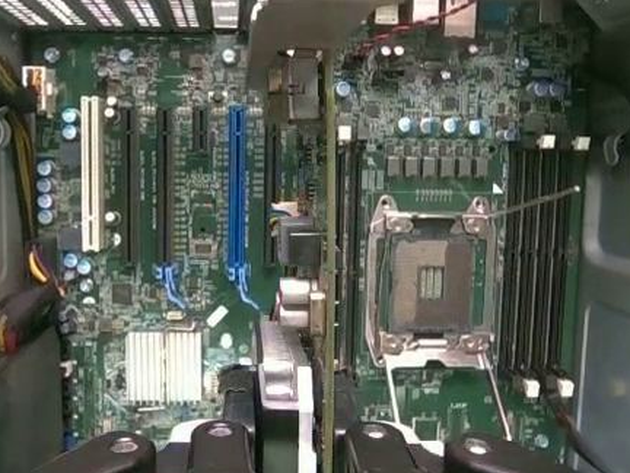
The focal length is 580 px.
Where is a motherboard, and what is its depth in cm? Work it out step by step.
Location: (183, 186)
Edges: (37, 217), (578, 225)
Size in the image = √((578 - 37)² + (225 - 217)²) = 541 px
Physical size ≈ 31.8 cm
Depth = focal length · physical size / size in the image = 580 · 31.8 / 541 = 34.1 cm
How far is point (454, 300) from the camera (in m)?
0.342
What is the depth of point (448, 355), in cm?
33.5
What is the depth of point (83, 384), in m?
0.340
